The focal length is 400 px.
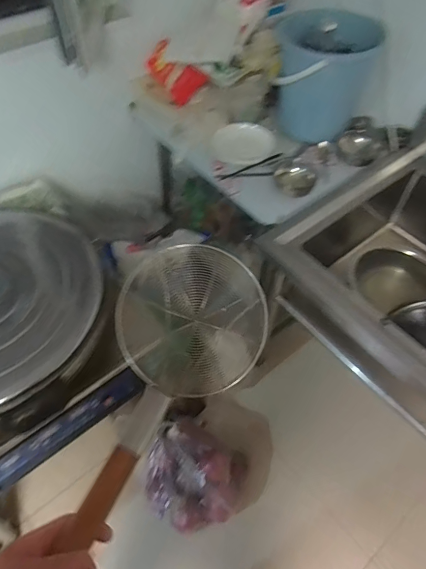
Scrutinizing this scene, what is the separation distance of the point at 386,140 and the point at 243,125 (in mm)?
462

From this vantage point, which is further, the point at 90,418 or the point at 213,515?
the point at 213,515

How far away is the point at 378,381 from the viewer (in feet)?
3.550

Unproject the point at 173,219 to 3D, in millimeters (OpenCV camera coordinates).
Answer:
(-179, -290, 1774)

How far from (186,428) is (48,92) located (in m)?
1.236

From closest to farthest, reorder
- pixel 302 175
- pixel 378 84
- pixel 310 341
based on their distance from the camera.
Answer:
1. pixel 302 175
2. pixel 378 84
3. pixel 310 341

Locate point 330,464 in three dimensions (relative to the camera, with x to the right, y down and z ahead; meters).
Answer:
(0.429, 0.657, 1.444)

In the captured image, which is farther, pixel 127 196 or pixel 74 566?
pixel 127 196

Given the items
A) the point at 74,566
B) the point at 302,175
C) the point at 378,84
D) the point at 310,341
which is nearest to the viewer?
the point at 74,566

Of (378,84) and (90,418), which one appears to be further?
(378,84)

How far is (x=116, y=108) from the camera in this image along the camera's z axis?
4.926 ft

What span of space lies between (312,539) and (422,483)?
435 mm

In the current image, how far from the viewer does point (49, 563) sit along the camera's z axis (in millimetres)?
385

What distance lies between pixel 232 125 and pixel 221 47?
10.33 inches

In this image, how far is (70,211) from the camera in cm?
135.6

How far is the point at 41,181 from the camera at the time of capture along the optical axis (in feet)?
4.538

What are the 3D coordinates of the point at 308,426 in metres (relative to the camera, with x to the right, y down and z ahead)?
(0.367, 0.543, 1.519)

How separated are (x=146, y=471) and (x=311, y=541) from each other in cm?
60.3

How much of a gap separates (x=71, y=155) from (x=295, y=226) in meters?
0.933

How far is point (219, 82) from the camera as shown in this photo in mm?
1292

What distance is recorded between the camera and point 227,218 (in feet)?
6.227

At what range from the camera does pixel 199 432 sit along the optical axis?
1.410 m

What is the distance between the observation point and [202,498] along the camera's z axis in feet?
4.258
